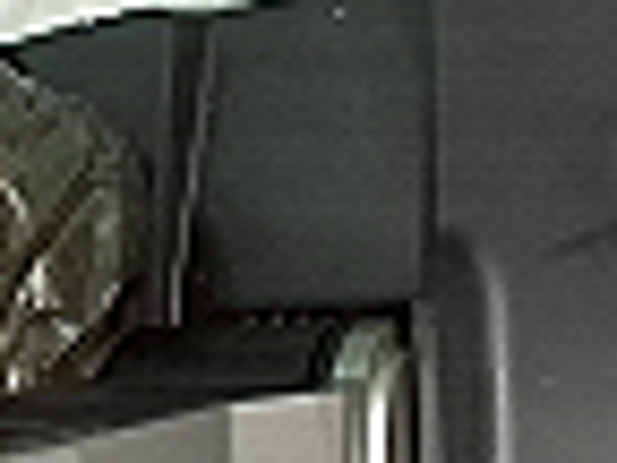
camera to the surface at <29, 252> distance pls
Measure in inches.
The depth is 14.6 inches.

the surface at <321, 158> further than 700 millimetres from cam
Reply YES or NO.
NO

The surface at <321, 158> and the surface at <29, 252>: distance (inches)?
Around 7.2 inches, point to point.

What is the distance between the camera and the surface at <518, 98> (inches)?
16.9 inches, roughly.

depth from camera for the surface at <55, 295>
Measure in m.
0.379 metres or so.

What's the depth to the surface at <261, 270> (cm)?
I'd say 47.4 centimetres.

